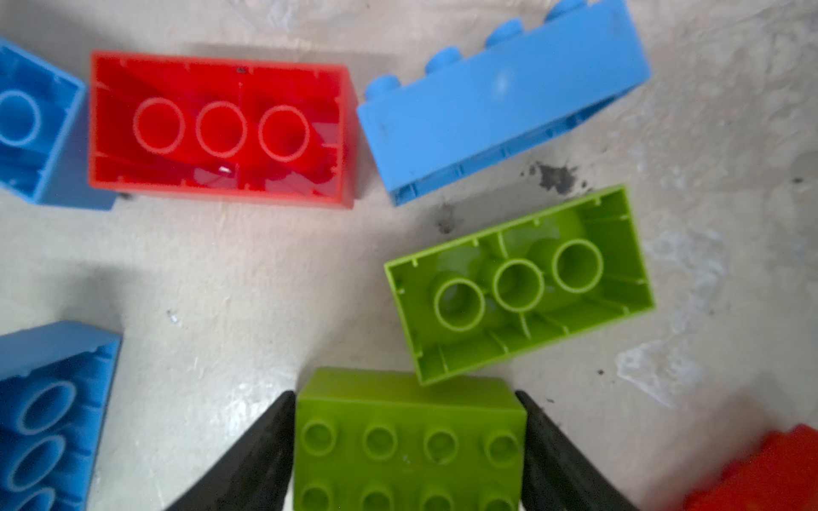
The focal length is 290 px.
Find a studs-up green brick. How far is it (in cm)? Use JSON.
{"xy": [401, 446], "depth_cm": 7.8}
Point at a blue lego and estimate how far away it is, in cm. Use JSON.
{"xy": [492, 103], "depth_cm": 6.4}
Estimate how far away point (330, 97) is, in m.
0.08
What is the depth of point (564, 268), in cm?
8.4
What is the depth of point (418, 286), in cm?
9.3
